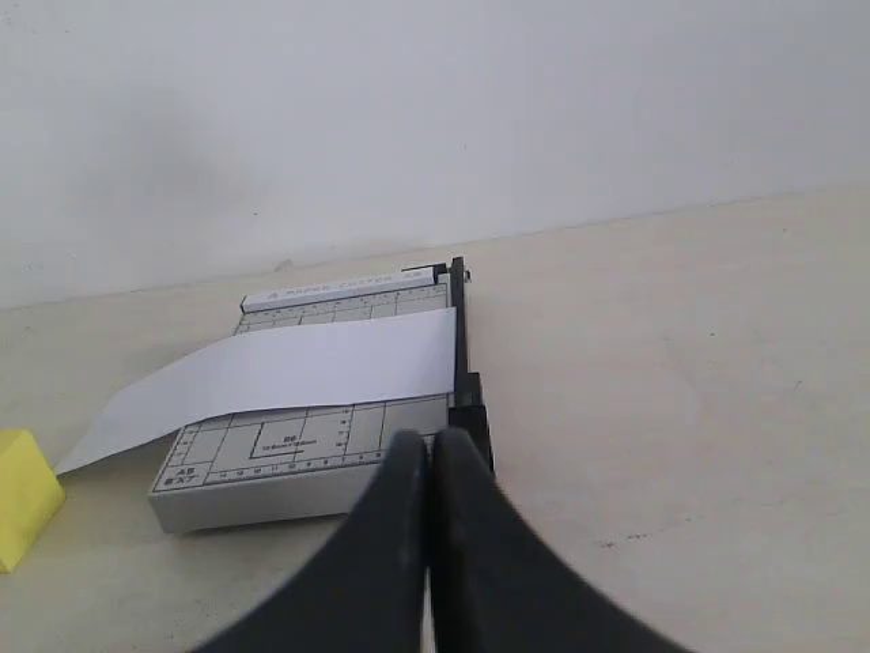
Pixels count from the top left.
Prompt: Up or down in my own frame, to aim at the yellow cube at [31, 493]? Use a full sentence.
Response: As shown by the wrist cam, the gripper reaches the yellow cube at [31, 493] in aim by moving down.

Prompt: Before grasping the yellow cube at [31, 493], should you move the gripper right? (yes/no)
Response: no

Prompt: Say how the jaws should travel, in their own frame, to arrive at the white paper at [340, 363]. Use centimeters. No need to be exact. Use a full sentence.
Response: The fingertips will meet the white paper at [340, 363] after a gripper-frame move of 6 cm left, 14 cm down and 32 cm forward.

